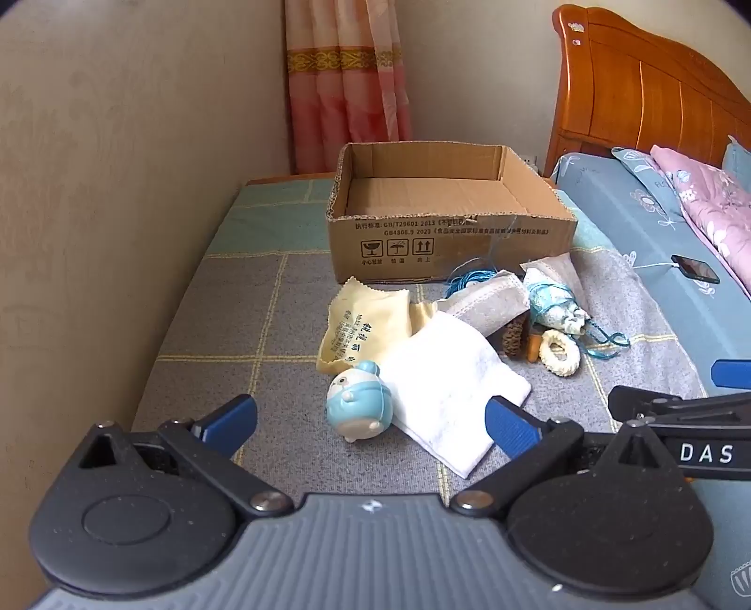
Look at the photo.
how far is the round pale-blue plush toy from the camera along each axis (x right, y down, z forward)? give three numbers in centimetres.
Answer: (-0.8, 5.6, 21.4)
